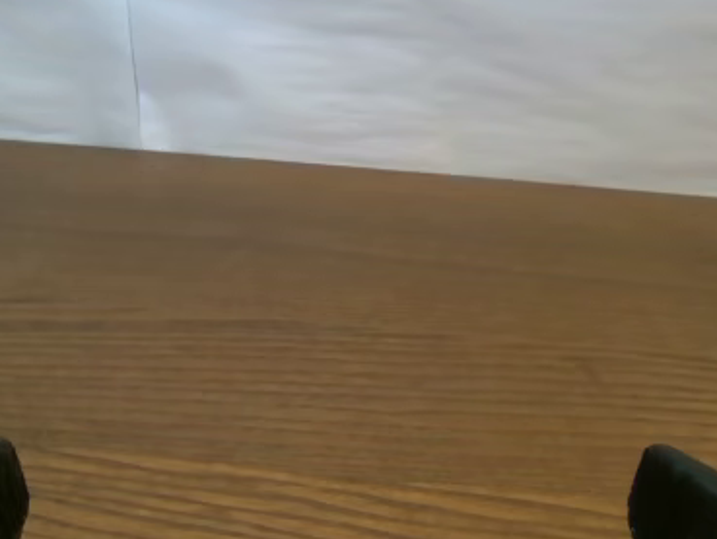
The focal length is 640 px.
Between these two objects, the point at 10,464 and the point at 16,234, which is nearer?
the point at 10,464

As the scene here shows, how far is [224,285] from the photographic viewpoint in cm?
44.1

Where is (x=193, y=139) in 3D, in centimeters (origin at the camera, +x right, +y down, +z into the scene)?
(-16.5, -12.9, 62.6)

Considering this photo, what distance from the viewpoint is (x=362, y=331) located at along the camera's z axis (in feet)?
1.335

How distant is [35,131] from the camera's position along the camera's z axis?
62.8 centimetres

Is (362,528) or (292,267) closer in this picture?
(362,528)

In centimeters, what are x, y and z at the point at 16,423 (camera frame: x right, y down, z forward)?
(-17.7, 7.9, 31.7)

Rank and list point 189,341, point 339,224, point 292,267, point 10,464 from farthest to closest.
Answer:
point 339,224
point 292,267
point 189,341
point 10,464

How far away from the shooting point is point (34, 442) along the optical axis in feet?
1.006

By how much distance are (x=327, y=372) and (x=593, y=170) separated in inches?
15.11

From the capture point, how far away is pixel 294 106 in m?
0.604

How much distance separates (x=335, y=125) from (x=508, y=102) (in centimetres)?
16.1

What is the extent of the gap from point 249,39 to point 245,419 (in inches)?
14.80

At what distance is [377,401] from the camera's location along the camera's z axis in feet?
1.160

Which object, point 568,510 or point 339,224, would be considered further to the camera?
point 339,224

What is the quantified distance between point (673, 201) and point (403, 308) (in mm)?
333

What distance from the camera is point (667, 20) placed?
1.801 feet

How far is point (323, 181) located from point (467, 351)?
260 mm

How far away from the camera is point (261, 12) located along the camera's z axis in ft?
1.839

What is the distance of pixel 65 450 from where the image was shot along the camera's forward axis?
305mm

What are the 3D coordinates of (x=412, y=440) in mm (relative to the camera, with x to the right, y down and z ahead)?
(28, 89, 330)

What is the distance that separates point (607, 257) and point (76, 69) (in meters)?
0.505

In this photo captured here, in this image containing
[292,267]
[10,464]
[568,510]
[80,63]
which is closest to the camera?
[10,464]
